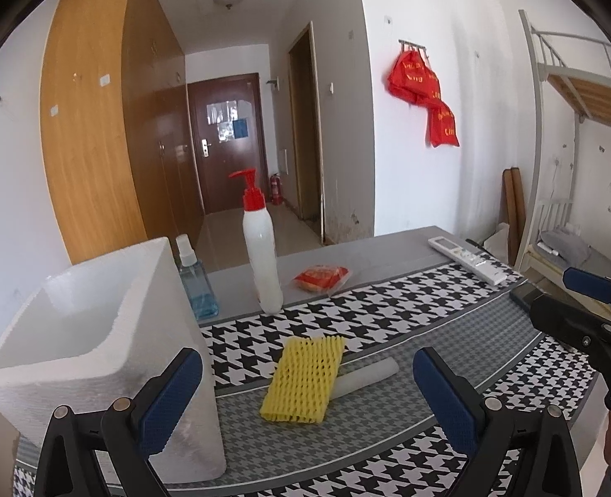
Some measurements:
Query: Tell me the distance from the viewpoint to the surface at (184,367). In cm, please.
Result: 8.5cm
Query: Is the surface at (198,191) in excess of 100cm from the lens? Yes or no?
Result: yes
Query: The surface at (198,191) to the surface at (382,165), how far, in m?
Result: 2.760m
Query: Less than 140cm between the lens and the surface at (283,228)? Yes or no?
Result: no
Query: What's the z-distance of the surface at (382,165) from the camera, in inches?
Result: 50.9in
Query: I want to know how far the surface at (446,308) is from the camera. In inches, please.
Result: 12.9in
